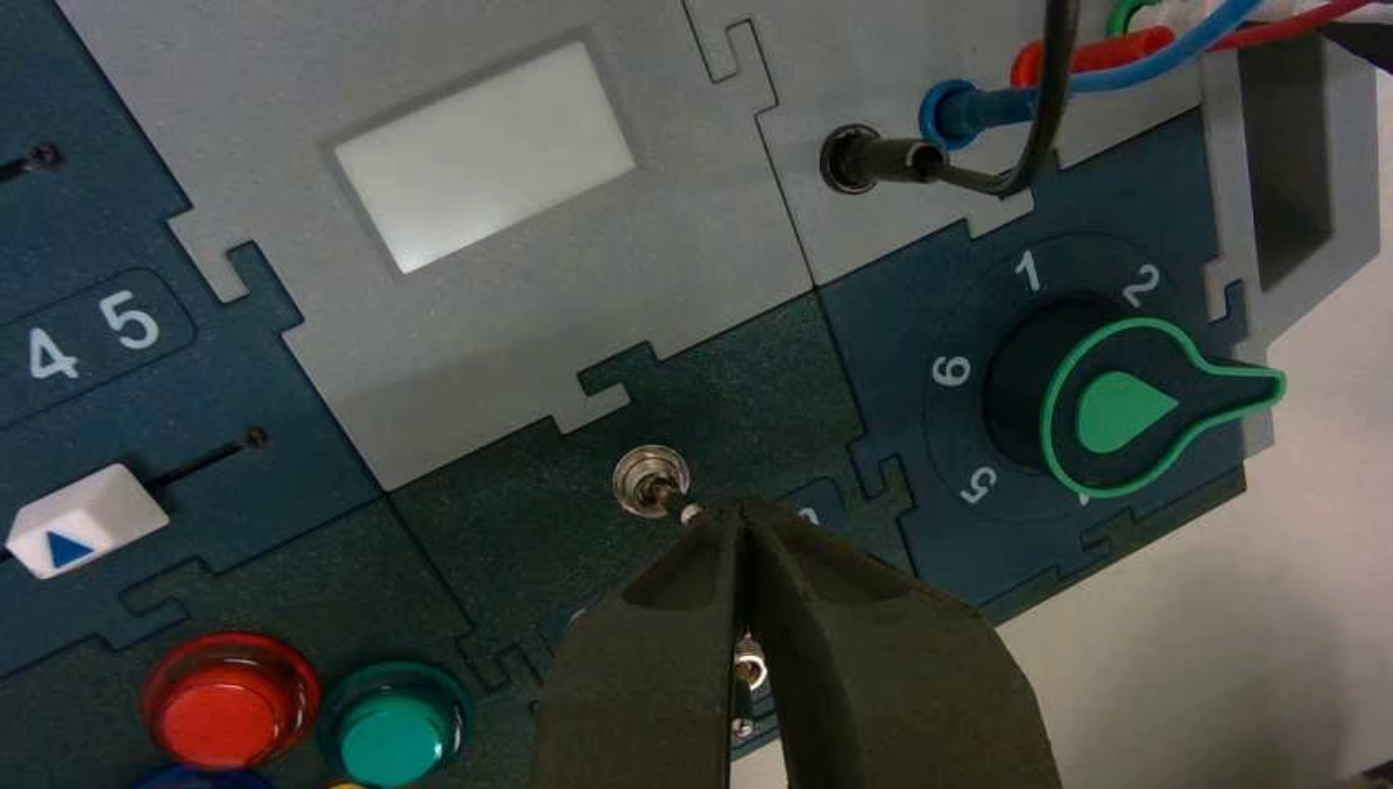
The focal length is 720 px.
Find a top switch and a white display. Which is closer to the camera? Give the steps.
Top switch: at (646, 482), depth ~ 15.6 cm
White display: at (483, 150), depth ~ 13.0 cm
Compare the depths: 13.0 < 15.6
Answer: white display
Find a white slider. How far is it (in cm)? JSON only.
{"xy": [87, 518], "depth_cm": 11.9}
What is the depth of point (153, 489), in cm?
13.4
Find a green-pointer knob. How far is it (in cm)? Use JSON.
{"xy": [1134, 413], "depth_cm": 15.6}
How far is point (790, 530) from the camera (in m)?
0.12
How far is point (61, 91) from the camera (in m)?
0.11
